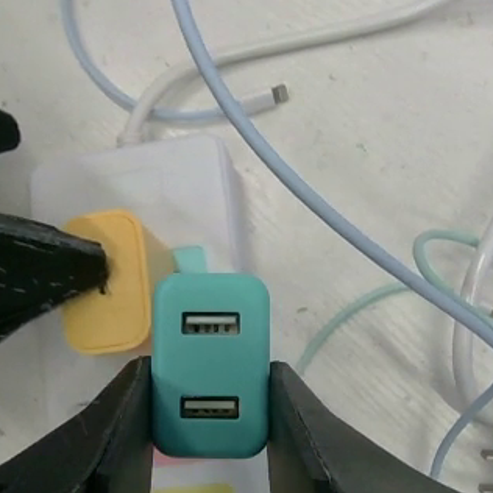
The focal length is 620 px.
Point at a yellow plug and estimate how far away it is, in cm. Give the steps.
Position in the image: (108, 320)
Opposite edges: (119, 209), (119, 351)
Apparent size = 351 - 209 = 142 px
True size ≈ 4.2 cm
Distance from the camera = focal length × true size / apparent size = 620 × 4.2 / 142 = 18.3 cm
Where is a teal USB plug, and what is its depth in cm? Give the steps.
Position in the image: (209, 315)
Opposite edges: (210, 273), (210, 456)
Apparent size = 456 - 273 = 183 px
True size ≈ 3.8 cm
Distance from the camera = focal length × true size / apparent size = 620 × 3.8 / 183 = 12.9 cm
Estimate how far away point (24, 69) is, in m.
0.275
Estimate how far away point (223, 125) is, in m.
0.256
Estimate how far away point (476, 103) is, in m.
0.242
